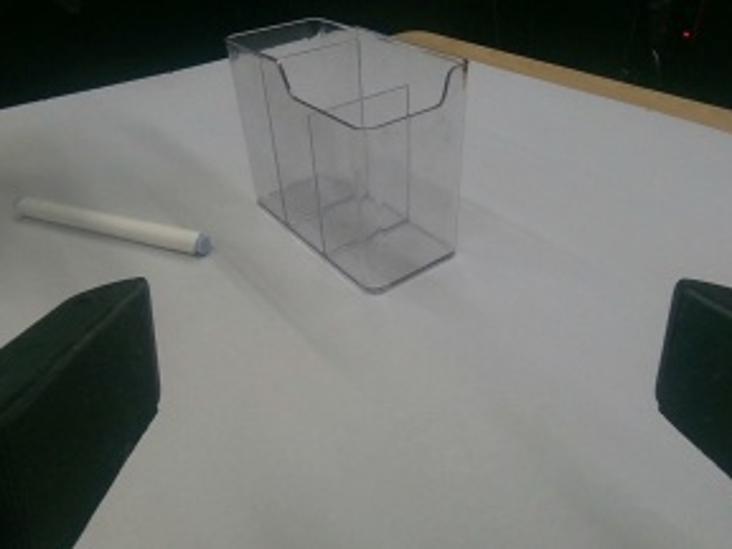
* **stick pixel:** (113, 227)
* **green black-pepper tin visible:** NO.
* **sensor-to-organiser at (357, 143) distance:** 8.8 inches.
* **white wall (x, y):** Not in frame.
